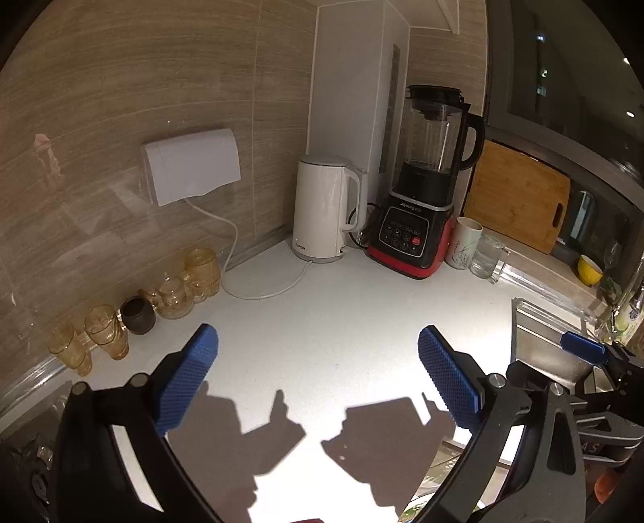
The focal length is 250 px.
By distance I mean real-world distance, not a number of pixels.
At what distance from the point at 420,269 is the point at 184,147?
58.1 centimetres

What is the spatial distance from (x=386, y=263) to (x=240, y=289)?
38.1cm

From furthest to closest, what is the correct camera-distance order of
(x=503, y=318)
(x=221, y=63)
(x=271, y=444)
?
1. (x=503, y=318)
2. (x=221, y=63)
3. (x=271, y=444)

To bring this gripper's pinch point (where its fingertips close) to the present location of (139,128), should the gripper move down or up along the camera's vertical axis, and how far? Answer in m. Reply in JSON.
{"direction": "up", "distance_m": 0.263}

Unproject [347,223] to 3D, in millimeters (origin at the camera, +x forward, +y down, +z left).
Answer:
(604, -94, -75)

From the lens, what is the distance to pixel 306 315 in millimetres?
485

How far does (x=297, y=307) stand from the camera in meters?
0.503

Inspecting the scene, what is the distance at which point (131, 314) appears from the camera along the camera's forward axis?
362 mm

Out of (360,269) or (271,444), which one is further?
(360,269)

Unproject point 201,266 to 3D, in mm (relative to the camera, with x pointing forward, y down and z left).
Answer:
(467, 10, 235)

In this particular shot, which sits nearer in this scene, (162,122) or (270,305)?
(162,122)

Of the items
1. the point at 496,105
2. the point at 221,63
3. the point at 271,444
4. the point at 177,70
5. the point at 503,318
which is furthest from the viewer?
the point at 496,105

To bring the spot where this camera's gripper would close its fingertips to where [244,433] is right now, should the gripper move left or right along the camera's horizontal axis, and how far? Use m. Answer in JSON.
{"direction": "left", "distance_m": 0.102}

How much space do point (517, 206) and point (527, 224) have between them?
0.073 meters

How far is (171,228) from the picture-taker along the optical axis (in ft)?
1.434

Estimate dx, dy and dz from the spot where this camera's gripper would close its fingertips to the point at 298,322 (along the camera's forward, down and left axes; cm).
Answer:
(33.7, 8.2, 3.7)

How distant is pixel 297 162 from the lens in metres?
0.667

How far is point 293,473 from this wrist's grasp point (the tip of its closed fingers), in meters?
0.262

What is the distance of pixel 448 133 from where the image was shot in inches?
17.89

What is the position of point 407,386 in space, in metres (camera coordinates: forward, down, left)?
(0.355, 0.206, -0.149)

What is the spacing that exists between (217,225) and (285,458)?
48.4 cm

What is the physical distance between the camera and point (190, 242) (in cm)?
48.8

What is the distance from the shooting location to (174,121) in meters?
0.346

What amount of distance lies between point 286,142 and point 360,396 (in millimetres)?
605

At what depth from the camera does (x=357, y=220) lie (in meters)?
0.552

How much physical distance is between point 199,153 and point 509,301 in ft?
2.714

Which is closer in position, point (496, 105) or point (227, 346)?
point (227, 346)
